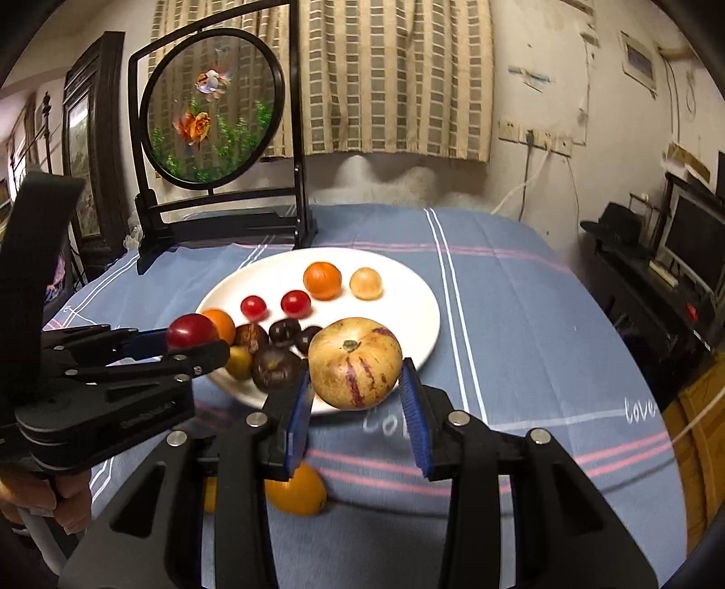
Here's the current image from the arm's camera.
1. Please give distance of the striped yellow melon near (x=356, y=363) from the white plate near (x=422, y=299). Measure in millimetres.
approx. 203 mm
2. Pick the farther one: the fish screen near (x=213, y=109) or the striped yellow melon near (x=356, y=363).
the fish screen
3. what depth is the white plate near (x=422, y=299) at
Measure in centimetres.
approx. 28.8 cm
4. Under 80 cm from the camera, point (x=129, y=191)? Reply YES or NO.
NO
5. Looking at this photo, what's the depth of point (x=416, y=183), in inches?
approx. 38.8 in
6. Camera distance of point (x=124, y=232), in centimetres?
approx. 109.2 cm
